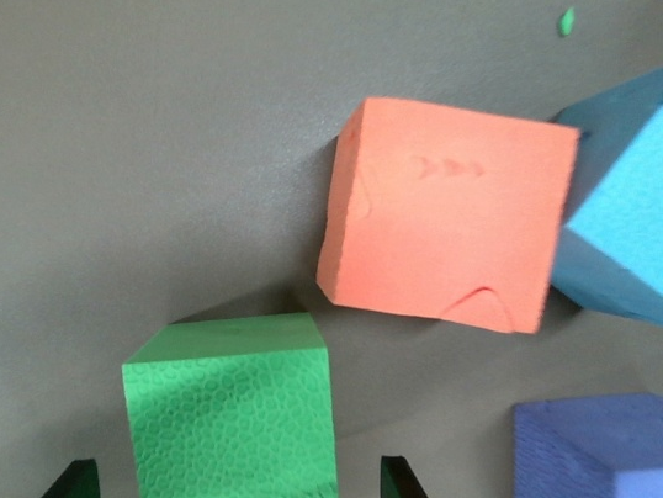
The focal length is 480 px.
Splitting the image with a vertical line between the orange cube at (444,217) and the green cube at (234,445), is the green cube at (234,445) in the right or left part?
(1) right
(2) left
2
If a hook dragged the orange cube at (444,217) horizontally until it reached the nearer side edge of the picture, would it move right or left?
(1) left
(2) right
2
